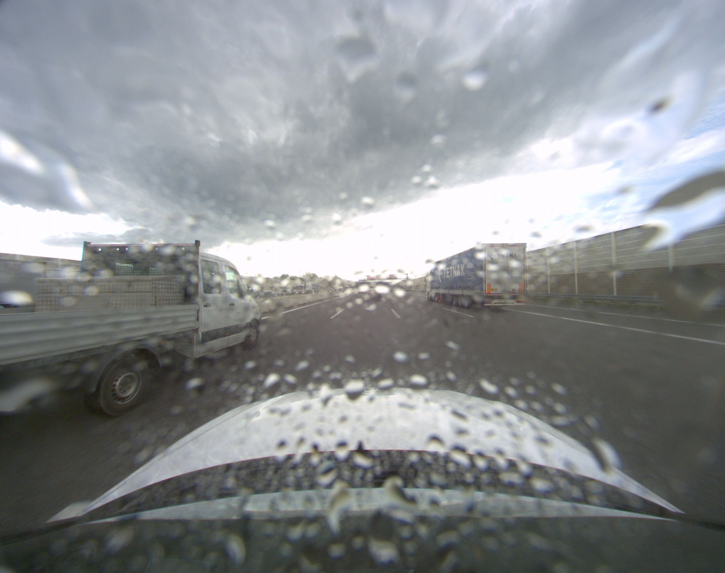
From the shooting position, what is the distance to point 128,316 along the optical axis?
347 cm

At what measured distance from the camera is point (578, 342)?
718 centimetres

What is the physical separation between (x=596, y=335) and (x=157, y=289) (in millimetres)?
10865

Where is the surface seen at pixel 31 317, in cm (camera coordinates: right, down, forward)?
(-316, 30, 255)

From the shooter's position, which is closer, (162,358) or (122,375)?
(122,375)

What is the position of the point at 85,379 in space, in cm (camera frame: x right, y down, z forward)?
(-311, 103, 299)

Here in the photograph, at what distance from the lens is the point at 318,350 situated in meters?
6.70

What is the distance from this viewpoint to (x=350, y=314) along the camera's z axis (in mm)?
15366

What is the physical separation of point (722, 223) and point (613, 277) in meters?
7.18

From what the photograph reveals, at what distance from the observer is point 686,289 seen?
16550mm

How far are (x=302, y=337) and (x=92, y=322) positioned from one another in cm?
562

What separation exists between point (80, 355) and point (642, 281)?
27891 mm

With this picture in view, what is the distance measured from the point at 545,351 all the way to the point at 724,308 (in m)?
17.7

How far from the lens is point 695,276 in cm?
1606

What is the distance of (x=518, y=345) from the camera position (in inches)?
266

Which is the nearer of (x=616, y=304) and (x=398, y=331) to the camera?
(x=398, y=331)

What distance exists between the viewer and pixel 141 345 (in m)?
3.67

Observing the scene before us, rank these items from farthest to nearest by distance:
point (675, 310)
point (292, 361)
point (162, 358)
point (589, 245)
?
point (589, 245) → point (675, 310) → point (292, 361) → point (162, 358)

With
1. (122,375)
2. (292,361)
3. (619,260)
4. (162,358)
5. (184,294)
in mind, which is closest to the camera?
(122,375)

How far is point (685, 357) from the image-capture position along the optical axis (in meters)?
5.53

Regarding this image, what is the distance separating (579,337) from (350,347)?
6.55 metres

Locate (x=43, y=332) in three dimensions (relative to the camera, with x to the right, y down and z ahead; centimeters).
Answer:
(-302, 44, 253)

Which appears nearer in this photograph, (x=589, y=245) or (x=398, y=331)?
(x=398, y=331)
